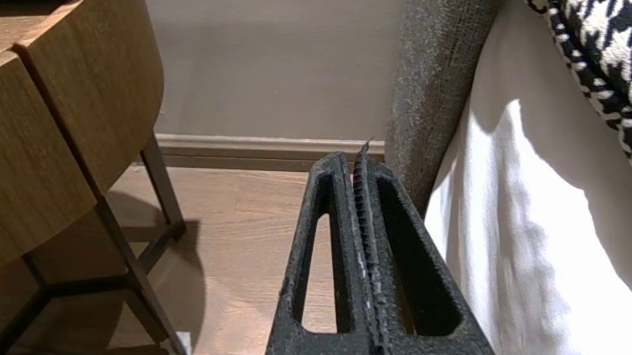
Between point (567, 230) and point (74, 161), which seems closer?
point (567, 230)

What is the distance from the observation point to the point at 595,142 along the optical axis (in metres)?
0.278

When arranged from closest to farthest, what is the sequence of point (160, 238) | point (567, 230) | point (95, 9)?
point (567, 230) → point (95, 9) → point (160, 238)

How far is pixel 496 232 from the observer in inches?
14.29

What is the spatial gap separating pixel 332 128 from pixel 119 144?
1.911 ft

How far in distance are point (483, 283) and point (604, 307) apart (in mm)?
130

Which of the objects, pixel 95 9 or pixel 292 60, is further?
pixel 292 60

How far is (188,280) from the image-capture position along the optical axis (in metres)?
0.908

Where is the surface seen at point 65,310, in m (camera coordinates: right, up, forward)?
(-0.430, -0.229, 0.867)

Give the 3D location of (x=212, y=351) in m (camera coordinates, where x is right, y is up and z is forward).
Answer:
(-0.168, -0.286, 0.836)

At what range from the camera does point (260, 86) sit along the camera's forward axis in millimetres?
897

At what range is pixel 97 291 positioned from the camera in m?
0.859

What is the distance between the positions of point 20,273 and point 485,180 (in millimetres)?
841

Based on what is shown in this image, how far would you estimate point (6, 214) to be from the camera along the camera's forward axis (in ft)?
1.196

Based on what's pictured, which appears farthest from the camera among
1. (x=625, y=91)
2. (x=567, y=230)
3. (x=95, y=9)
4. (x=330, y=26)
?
(x=330, y=26)

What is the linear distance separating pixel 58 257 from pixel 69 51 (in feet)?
2.114

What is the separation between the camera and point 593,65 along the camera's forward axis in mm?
255

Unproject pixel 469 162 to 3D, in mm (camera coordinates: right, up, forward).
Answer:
(125, 12, 427)

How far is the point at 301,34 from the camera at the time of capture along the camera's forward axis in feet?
2.664

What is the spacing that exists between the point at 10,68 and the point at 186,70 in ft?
1.875

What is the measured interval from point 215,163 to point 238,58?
0.272 m

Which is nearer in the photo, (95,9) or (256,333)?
(95,9)

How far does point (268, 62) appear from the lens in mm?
855
